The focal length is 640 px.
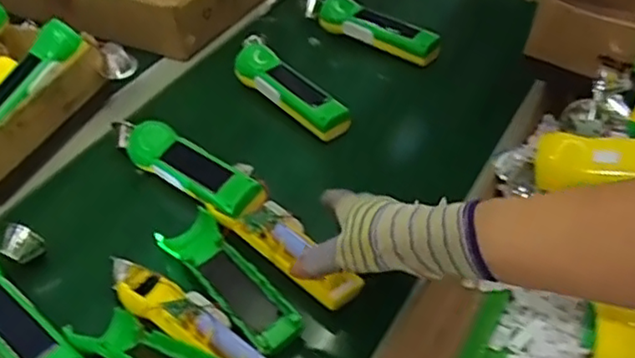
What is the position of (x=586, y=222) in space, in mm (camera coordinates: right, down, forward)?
(152, 24, 360)

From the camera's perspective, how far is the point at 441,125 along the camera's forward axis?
127.0 centimetres

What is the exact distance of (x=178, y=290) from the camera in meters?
0.543

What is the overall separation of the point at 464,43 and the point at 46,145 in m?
0.735

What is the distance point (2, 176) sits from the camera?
0.645 meters

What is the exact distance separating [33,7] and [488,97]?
31.06 inches

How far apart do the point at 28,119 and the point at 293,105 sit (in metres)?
0.281

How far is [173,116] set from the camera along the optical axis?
38.07 inches

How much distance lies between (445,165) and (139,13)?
72.6 centimetres

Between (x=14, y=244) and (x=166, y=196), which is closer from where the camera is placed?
(x=14, y=244)

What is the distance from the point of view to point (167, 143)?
664 mm

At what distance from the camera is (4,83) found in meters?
0.730

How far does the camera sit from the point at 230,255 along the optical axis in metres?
0.578

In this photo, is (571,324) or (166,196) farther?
(166,196)

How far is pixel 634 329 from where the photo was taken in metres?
0.433

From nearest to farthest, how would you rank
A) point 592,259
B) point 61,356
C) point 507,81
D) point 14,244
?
point 592,259 → point 61,356 → point 14,244 → point 507,81

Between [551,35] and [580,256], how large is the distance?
0.320 meters

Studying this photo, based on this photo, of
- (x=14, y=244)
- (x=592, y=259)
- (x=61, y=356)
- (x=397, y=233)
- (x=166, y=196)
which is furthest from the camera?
(x=166, y=196)

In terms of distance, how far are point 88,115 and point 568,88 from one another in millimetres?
538

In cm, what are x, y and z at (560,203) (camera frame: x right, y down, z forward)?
(14.0, 1.4, 36.9)

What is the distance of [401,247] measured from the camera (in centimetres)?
43.9

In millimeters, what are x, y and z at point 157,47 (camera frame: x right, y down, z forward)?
(-218, -179, 869)

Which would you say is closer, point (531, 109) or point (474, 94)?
point (531, 109)
